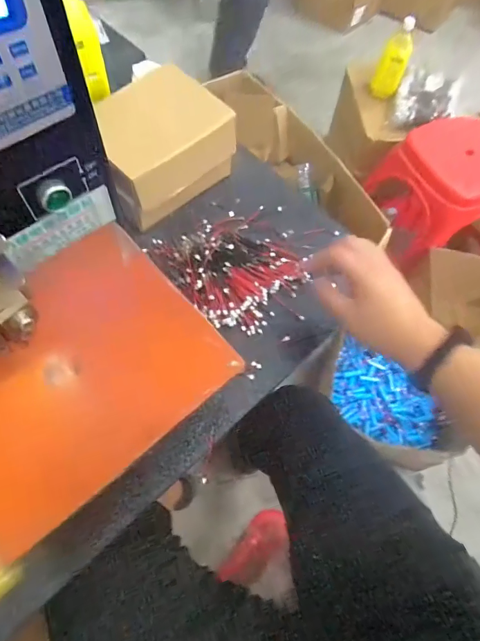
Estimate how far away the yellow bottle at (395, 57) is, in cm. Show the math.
Edge pixels: (412, 16), (377, 99)
Actual size ≈ 25.6 cm
Size in pixels = sqrt((412 - 377)^2 + (99 - 16)^2) = 90 px
Focal length ≈ 390 px
Distance from the camera = focal length * actual size / size in pixels = 390 * 25.6 / 90 = 110.9 cm
